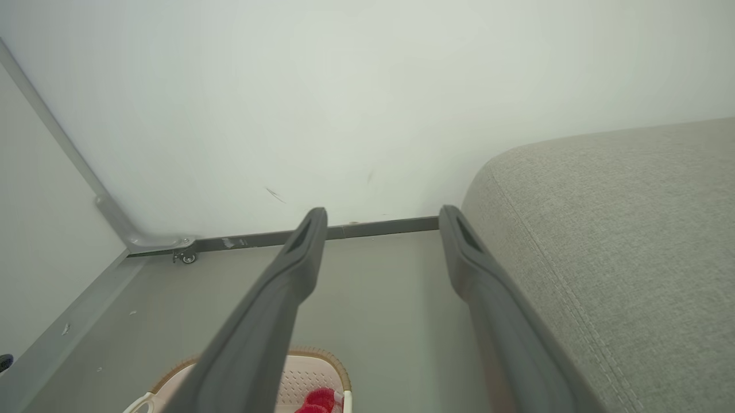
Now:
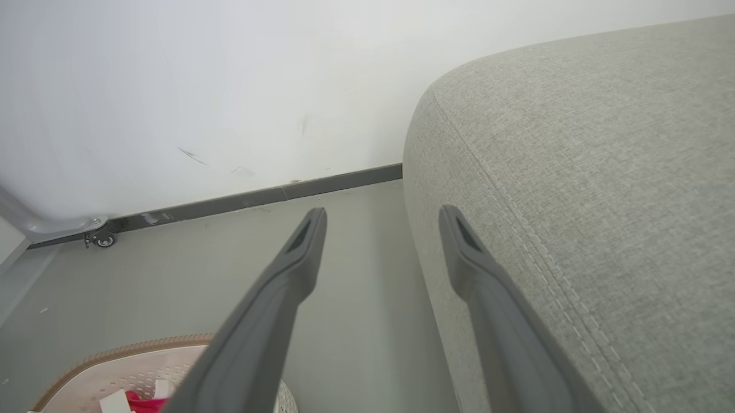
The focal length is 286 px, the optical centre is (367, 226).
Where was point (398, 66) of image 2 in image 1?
[455, 136]
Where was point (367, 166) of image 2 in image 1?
[418, 214]
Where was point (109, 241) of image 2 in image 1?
[192, 258]
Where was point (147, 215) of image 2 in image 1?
[226, 240]
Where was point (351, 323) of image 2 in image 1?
[399, 353]
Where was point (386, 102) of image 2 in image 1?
[442, 164]
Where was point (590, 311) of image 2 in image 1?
[605, 343]
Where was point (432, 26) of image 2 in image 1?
[486, 107]
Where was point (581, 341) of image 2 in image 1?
[598, 362]
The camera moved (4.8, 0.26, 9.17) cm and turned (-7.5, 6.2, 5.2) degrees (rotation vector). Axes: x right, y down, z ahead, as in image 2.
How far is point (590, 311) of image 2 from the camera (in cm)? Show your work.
Same point in image 1: (605, 343)
Lens distortion: too large to triangulate
Estimated depth ≈ 12.7 cm
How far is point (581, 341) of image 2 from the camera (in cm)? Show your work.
Same point in image 1: (598, 362)
Lens distortion: too large to triangulate
Estimated depth ≈ 12.5 cm
